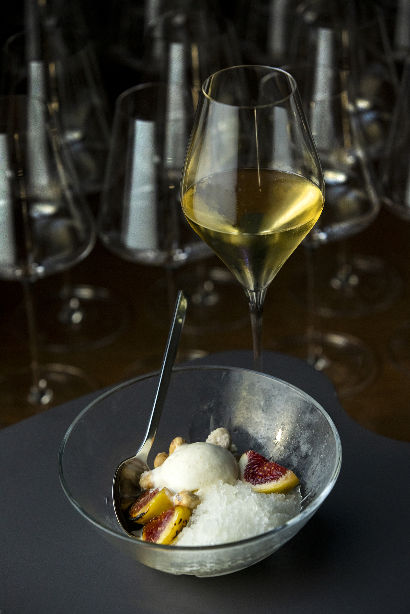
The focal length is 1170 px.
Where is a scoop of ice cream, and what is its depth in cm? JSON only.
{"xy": [195, 468], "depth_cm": 64.8}
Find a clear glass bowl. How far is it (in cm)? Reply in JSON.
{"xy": [193, 420], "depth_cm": 69.9}
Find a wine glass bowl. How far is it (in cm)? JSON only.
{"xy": [252, 176], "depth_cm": 68.0}
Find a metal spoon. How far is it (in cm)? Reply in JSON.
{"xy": [140, 459], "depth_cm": 68.3}
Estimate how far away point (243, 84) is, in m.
0.708
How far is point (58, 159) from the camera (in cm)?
99.9
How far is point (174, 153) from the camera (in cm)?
97.3
